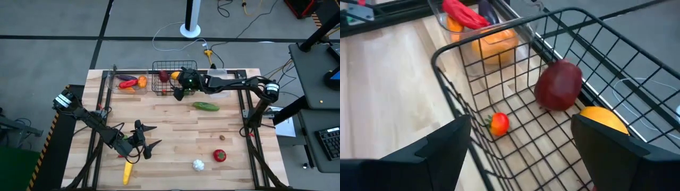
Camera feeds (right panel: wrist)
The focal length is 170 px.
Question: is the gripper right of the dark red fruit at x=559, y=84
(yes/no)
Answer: No.

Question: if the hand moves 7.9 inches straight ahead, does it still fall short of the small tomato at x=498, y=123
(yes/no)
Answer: No.

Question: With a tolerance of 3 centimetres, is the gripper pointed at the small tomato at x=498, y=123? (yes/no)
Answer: No.

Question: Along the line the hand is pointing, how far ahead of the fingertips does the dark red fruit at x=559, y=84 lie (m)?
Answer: Roughly 0.14 metres.

